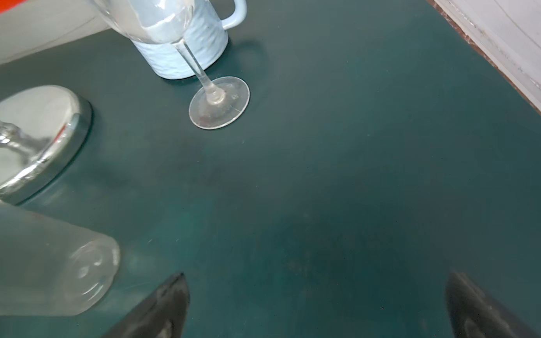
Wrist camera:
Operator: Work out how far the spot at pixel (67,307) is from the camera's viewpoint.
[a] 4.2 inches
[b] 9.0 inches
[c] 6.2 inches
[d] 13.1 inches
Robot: b
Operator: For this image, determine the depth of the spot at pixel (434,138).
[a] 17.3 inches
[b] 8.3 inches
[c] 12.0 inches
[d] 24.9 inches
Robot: b
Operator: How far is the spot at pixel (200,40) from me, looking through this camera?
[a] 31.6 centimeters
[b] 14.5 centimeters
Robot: a
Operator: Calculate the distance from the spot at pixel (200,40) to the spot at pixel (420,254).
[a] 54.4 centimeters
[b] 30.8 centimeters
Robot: b
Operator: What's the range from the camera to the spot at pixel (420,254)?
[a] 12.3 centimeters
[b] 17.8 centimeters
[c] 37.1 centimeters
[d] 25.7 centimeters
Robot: b
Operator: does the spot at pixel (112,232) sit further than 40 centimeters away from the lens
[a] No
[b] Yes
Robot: a
